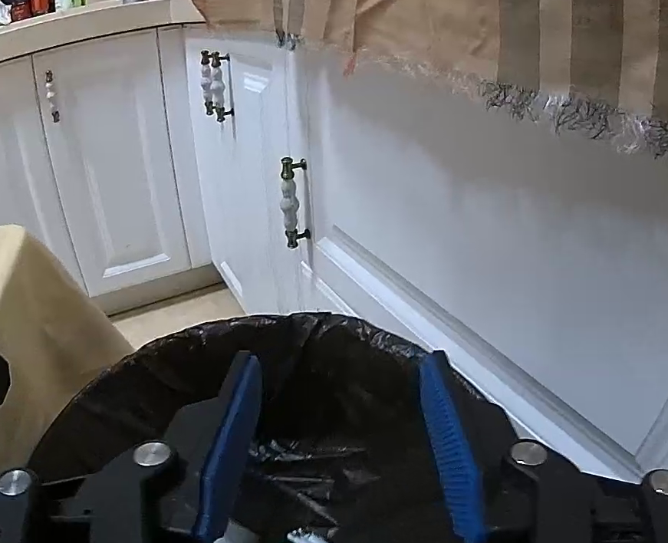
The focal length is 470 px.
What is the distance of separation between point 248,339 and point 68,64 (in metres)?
0.877

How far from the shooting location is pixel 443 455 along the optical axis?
3.79 inches

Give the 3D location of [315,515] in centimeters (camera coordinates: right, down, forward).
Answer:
(-1.4, 17.4, 30.5)

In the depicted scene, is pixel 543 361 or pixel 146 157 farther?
pixel 146 157

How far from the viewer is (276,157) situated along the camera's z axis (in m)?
0.620

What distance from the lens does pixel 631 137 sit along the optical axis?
16.0 centimetres

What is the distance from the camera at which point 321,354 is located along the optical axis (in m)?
0.325

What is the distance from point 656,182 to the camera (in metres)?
0.195

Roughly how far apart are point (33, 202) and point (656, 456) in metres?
1.182

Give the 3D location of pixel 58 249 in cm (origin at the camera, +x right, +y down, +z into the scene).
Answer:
(-68.0, -4.6, 102.7)

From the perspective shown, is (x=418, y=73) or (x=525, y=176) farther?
(x=525, y=176)

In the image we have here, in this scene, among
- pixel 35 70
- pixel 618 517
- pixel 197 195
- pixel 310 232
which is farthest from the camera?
pixel 197 195

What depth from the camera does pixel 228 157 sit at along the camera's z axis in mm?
838

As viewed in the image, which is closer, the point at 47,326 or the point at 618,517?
the point at 618,517

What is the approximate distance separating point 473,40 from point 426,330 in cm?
27.7

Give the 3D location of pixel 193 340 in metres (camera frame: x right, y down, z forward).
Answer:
(-0.097, 0.048, 0.315)

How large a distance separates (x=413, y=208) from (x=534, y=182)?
133 millimetres

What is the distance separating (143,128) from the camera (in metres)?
0.998

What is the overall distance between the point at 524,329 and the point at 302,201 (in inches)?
13.09

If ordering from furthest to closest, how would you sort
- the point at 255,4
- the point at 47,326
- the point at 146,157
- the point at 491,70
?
the point at 146,157 → the point at 255,4 → the point at 47,326 → the point at 491,70

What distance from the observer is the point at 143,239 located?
1.141 metres

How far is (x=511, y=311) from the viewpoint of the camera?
32.1 centimetres

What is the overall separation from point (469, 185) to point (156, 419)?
0.274 m
